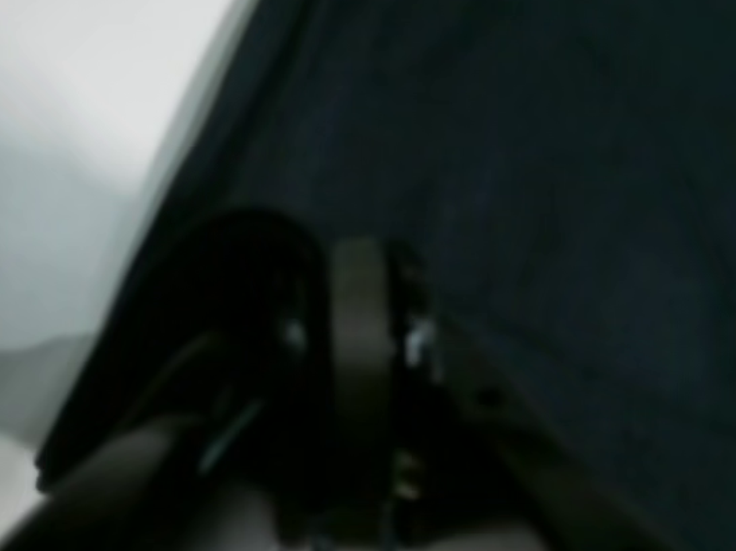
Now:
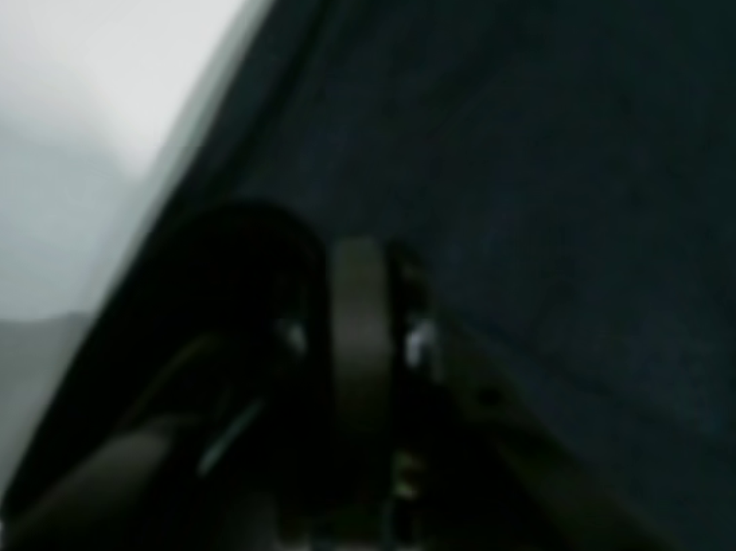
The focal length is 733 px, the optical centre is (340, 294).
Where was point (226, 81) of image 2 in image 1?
[223, 65]
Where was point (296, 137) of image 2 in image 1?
[293, 116]
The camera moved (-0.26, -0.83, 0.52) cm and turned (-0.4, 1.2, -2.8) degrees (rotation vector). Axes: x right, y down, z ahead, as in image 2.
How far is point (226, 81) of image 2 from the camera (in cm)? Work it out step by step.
Match in image 1: (223, 65)
Lens distortion: small
With the camera's turn undone = (223, 65) rotated by (0.4, -1.2, 2.8) degrees = (218, 53)
Parallax in y = 53 - 81 = -28 px
Pixels from centre = 53 - 294 = -241 px
Depth = (focal length × move down - pixels from centre × move ahead) / parallax = (733 × (-0.83) - (-241) × 0.52) / (-28) = (-608.39 - (-125.32)) / (-28) = -483.07 / (-28) = 17.3 cm
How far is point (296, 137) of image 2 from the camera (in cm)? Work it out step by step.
Match in image 1: (293, 116)
Lens distortion: small
With the camera's turn undone = (293, 116) rotated by (0.4, -1.2, 2.8) degrees = (286, 108)
Parallax in y = 108 - 137 = -29 px
Pixels from centre = 108 - 294 = -186 px
Depth = (focal length × move down - pixels from centre × move ahead) / parallax = (733 × (-0.83) - (-186) × 0.52) / (-29) = (-608.39 - (-96.72)) / (-29) = -511.67 / (-29) = 17.6 cm
